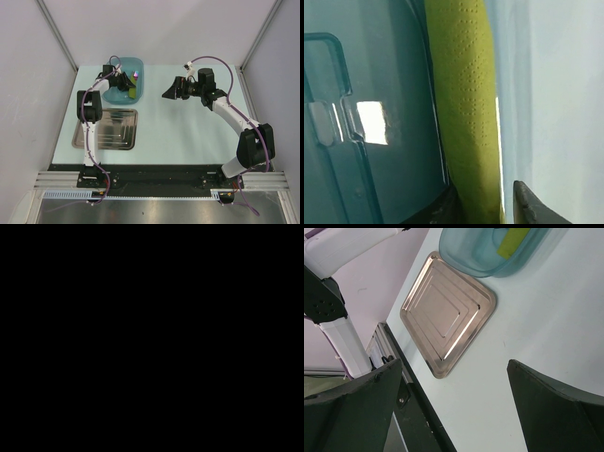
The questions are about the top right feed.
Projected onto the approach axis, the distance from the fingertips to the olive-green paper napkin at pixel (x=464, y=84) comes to 0.5 cm.
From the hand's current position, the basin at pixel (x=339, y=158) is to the left.
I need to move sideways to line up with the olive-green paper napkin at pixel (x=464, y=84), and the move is 0.7 cm left.
